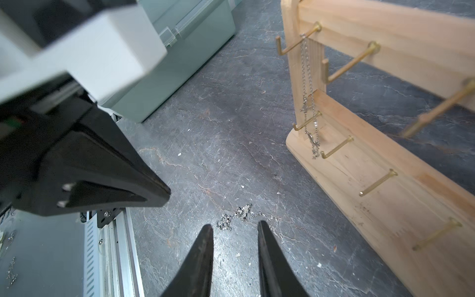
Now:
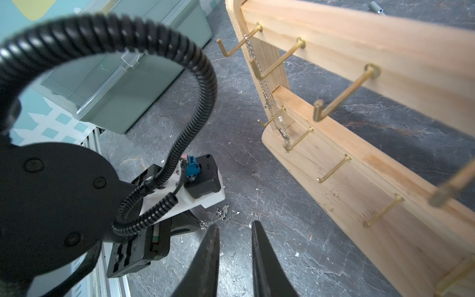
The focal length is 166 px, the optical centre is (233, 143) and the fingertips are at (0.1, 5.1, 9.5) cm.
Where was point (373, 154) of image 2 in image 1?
[427, 172]
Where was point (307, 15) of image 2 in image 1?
[388, 17]
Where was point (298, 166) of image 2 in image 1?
[325, 174]
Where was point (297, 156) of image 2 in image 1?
[325, 163]
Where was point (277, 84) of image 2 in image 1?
[315, 87]
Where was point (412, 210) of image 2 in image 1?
[468, 237]
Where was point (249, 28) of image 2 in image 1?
[303, 28]
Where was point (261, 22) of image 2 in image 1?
[322, 22]
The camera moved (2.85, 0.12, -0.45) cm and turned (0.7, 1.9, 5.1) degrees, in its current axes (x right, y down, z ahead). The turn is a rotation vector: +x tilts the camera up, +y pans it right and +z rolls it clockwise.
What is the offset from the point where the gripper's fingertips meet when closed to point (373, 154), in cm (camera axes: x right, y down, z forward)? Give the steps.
Match in image 1: (427, 172)
Lens distortion: small
With the camera's turn undone = (427, 172) rotated by (-0.7, -1.9, -5.1) degrees = (417, 156)
Shift in x = 417 - 373 = 44 px
Pixels from centre = 417 - 233 = 184 px
Depth = (focal length * move right - pixels from centre * move ahead) / shift = (166 * 2.85 - 184 * (-0.45)) / 44 = (473.1 - (-82.8)) / 44 = 555.9 / 44 = 12.6 cm
Right of the camera = (x - centre x) * depth / focal length = (373 - 233) * 12.6 / 166 = 10.6 cm
Down from the camera = (y - centre y) * depth / focal length = (154 - 143) * 12.6 / 166 = 0.8 cm
Offset = (right, down, depth) - fingertips = (10.6, 0.8, 12.6) - (0.1, 5.1, 9.5) = (10.5, -4.3, 3.1) cm
Would the fingertips close on that exact spot? no
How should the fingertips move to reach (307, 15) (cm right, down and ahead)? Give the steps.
Match in image 1: (388, 17)
Lens distortion: small
With the camera's turn undone = (388, 17) rotated by (-0.7, -1.9, -5.1) degrees = (366, 11)
Shift in x = 366 - 307 = 59 px
Pixels from centre = 366 - 233 = 133 px
Depth = (focal length * move right - pixels from centre * move ahead) / shift = (166 * 2.85 - 133 * (-0.45)) / 59 = (473.1 - (-59.85)) / 59 = 532.95 / 59 = 9.0 cm
Right of the camera ≈ 4.0 cm
Down from the camera ≈ -6.5 cm
Offset = (right, down, depth) - fingertips = (4.0, -6.5, 9.0) - (0.1, 5.1, 9.5) = (3.9, -11.6, -0.5) cm
Would the fingertips close on that exact spot? no
